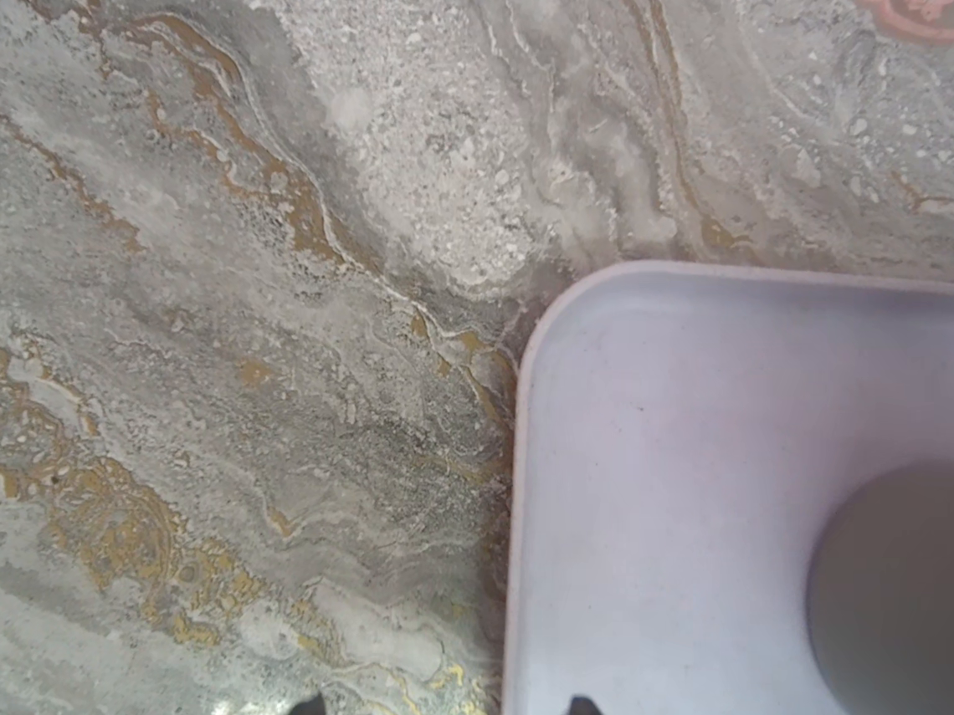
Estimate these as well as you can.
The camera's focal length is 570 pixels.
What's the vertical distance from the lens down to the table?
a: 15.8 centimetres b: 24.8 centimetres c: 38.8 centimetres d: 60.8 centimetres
a
